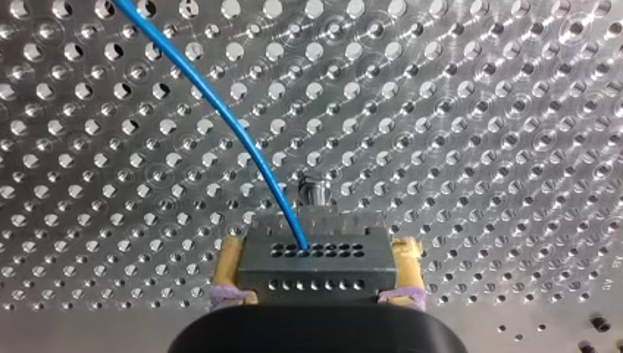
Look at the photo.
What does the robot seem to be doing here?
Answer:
It looks like a cable or tube is being plugged into, or pulled out of, a hole in a block with rows of holes.
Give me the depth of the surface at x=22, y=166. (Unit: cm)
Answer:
about 25.2 centimetres
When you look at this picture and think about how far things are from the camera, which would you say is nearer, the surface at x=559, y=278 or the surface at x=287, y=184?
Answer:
the surface at x=287, y=184
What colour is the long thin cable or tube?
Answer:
It's blue.
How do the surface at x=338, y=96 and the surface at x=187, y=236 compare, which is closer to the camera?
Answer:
the surface at x=338, y=96
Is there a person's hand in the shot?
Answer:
No, there's no hand in view.
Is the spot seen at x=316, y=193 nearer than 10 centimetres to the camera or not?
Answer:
no
